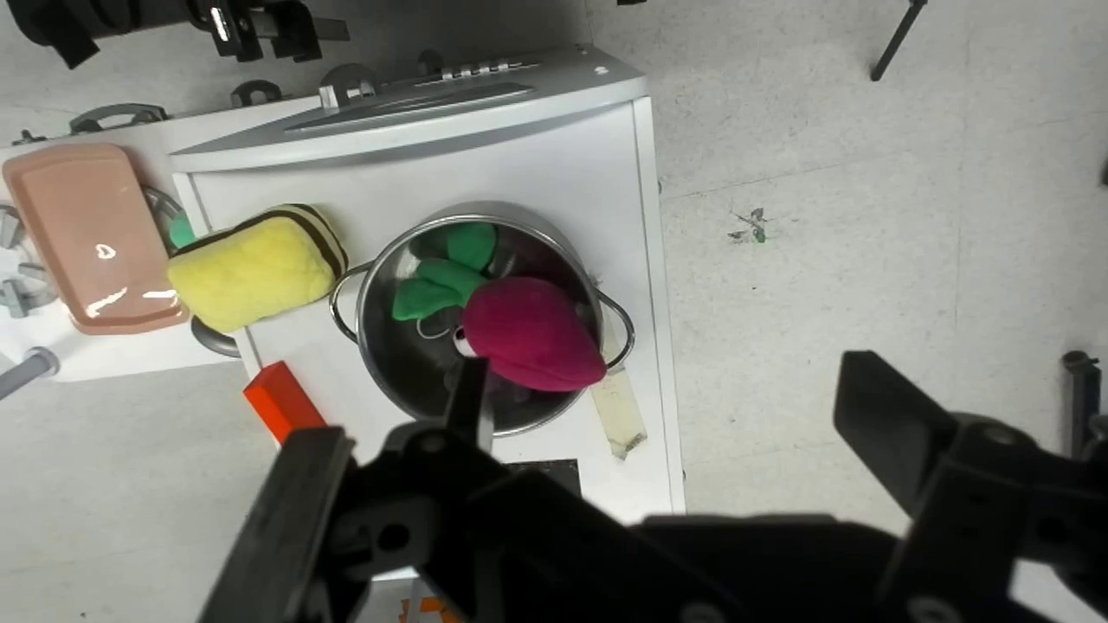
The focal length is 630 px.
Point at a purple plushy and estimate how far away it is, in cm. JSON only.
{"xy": [537, 332], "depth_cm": 29.2}
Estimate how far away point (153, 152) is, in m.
0.716
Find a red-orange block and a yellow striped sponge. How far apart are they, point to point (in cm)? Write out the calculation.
Red-orange block: at (285, 401), depth ≈ 37.2 cm
Yellow striped sponge: at (260, 272), depth ≈ 30.8 cm
Difference in the image plane ≈ 7.3 cm
Depth difference = 37.2 - 30.8 = 6.4 cm
Distance = √(difference in the image plane² + depth difference²) = √(7.3² + 6.4²) = 9.7 cm
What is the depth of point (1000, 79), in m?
1.044
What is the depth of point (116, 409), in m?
1.400
